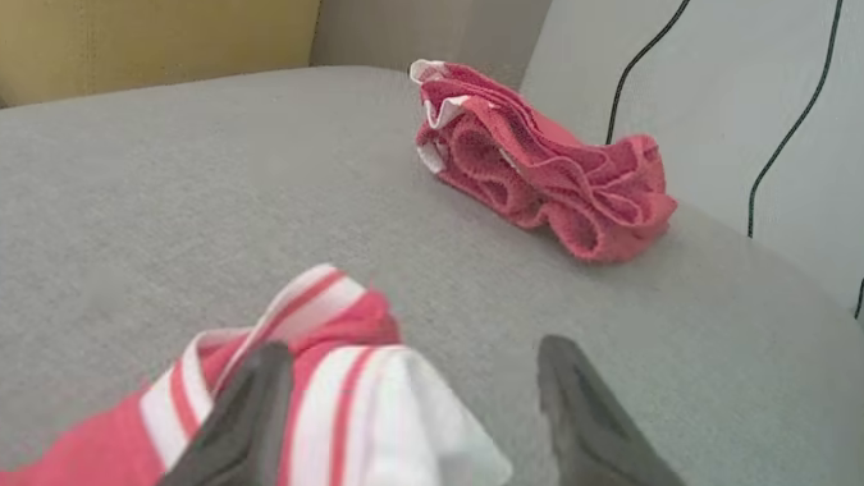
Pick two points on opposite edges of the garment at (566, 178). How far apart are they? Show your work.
Physical span ≈ 15.2 cm
Opposite edges: (422, 123), (668, 218)
Span in pixels = √((668 - 422)² + (218 - 123)²) = 264 px
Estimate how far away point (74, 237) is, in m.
0.241
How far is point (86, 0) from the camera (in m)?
0.474
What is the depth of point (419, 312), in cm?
26.6
